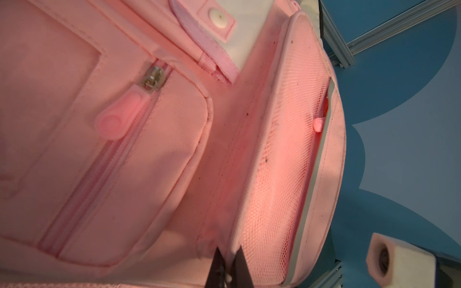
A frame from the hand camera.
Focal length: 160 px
What's the distance to the zipper track at [96, 180] from the camera position? In meters, please.
~0.073 m

How long is the silver zip slider at [152, 82], as best you can tell? In meters, please.
~0.014 m

I'm wondering how far the silver zip slider at [152, 82] is from the zipper track at [96, 180]. In meters, please.
~0.050 m

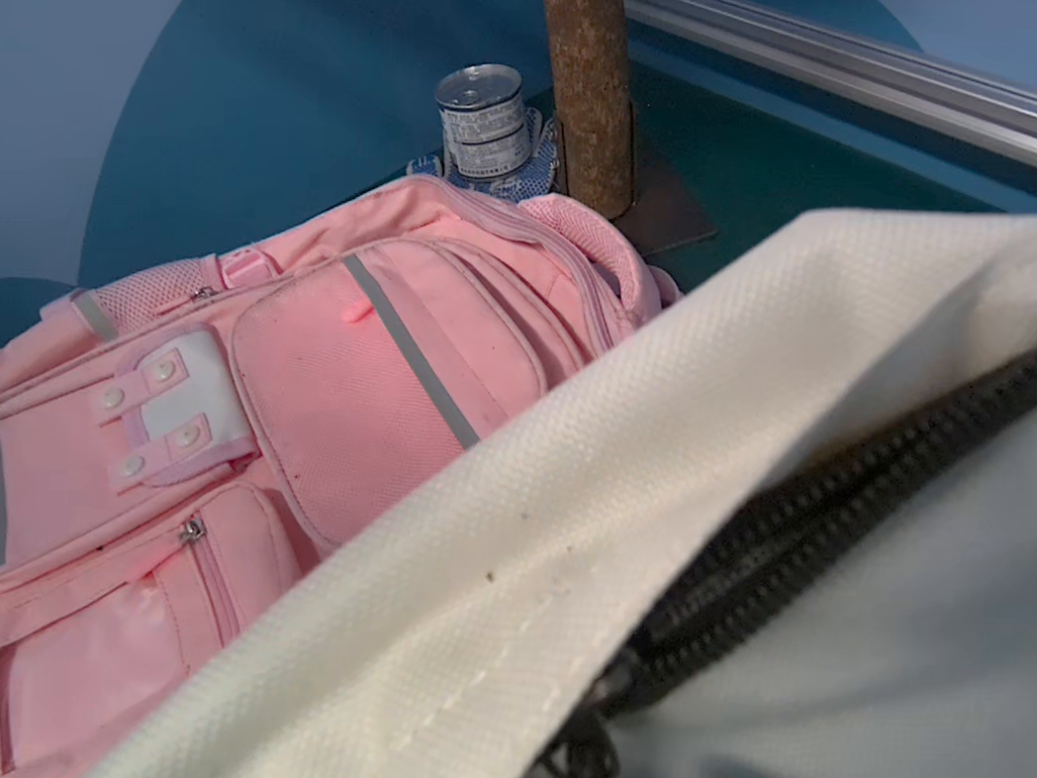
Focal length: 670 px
What's the distance to the tin can at [483, 108] from the camera position? In meters, please.
~0.568 m

I'm wondering how far the tin can at [483, 108] is from the black zipper at [911, 450]. In meters, please.
~0.566 m

